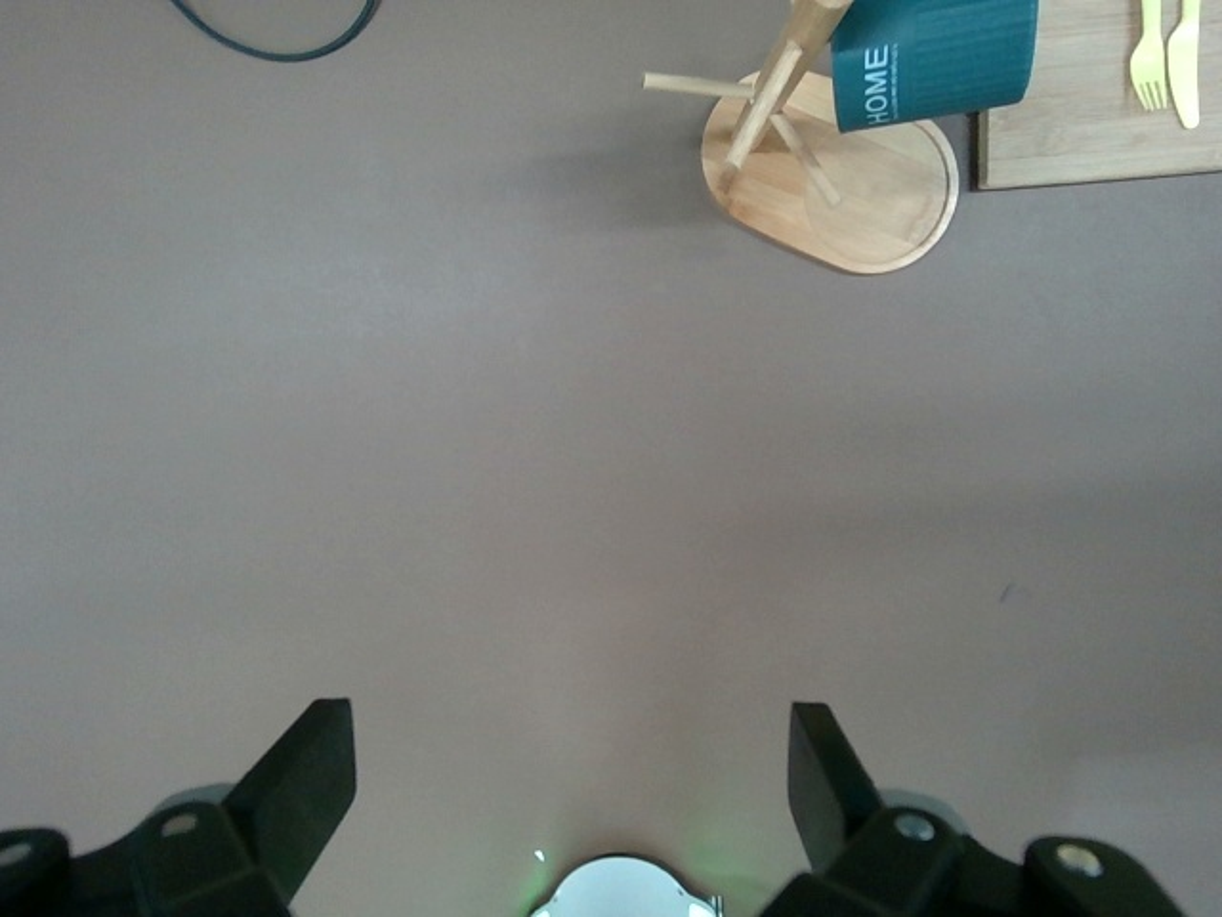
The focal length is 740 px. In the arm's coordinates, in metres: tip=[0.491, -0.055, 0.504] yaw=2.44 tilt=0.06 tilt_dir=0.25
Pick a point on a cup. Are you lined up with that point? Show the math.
Cup: at (934, 58)
Spot straight below the gripper: (626, 458)
Offset right in the picture: about 0.166 m
Offset up in the picture: about 0.233 m
Picture right, in the arm's axes = (cos(yaw), sin(yaw)) = (cos(2.44), sin(2.44)) = (-0.764, 0.645)
Picture up, in the arm's axes = (-sin(yaw), cos(yaw)) = (-0.645, -0.764)
Move = offset right * picture right + offset up * picture up = 0.166 * (-0.764, 0.645) + 0.233 * (-0.645, -0.764) = (-0.277, -0.071) m
Target = tip + move = (0.491, -0.055) + (-0.277, -0.071) = (0.214, -0.126) m
Length of the move = sqrt((-0.277)^2 + (-0.071)^2) = 0.286 m
Lined up (within 0.02 m)? 0.286 >= 0.02, so no
